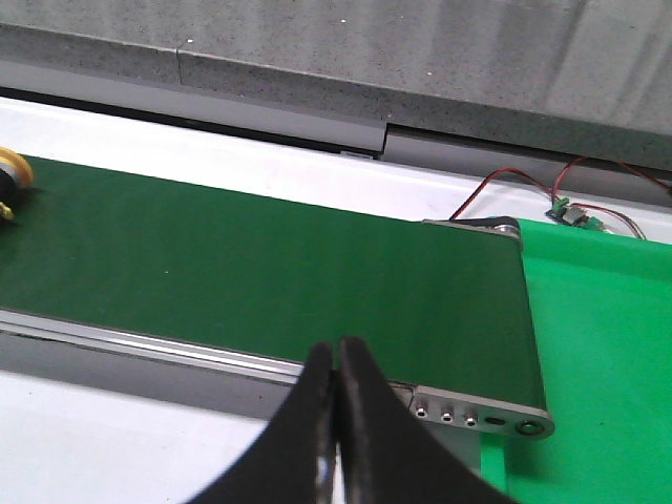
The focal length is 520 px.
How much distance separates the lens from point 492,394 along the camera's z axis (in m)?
0.30

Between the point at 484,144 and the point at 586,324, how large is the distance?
22.5 centimetres

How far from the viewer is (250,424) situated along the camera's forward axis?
343mm

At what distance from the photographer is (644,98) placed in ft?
1.83

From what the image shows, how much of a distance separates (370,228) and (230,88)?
249mm

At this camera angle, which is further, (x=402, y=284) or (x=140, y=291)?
(x=402, y=284)

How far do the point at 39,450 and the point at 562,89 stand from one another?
1.843 feet

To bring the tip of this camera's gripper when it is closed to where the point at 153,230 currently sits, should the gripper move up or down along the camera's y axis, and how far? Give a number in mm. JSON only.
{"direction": "up", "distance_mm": 39}

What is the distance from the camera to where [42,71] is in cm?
57.4

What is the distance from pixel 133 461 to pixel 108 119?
41.0cm

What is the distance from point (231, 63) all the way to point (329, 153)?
0.461 feet

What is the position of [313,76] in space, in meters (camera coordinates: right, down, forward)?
(-0.019, -0.164, 0.520)

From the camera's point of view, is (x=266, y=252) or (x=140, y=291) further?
(x=266, y=252)

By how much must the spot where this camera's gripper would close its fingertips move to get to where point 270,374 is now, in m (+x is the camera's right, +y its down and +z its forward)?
(-0.040, 0.048, 0.191)

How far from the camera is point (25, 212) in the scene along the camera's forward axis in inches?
14.66

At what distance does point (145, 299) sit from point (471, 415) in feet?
0.69

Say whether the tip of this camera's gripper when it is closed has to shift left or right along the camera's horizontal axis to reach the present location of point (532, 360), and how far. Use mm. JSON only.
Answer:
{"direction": "right", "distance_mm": 120}

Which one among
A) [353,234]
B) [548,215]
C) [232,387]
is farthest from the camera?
[548,215]

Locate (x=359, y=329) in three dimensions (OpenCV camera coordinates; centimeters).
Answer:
(1.7, 5.6, 32.6)

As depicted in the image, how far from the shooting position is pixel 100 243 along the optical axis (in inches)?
14.12

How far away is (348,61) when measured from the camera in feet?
1.81

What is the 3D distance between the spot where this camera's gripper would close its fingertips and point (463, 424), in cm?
21.0

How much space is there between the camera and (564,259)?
0.48 meters

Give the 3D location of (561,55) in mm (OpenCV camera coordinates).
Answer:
(274, -222, 626)

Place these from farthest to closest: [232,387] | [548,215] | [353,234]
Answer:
[548,215]
[353,234]
[232,387]

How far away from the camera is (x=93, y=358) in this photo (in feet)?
1.07

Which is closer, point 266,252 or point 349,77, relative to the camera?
point 266,252
